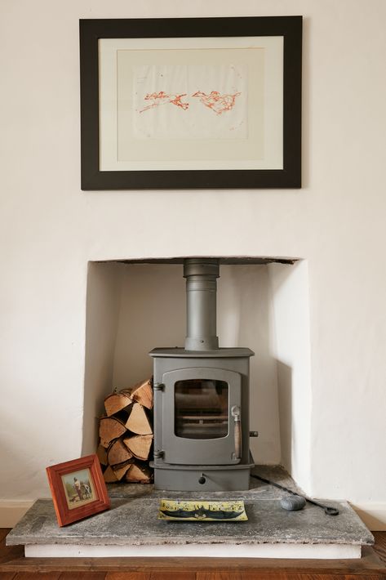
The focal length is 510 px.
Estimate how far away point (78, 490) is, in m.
2.045
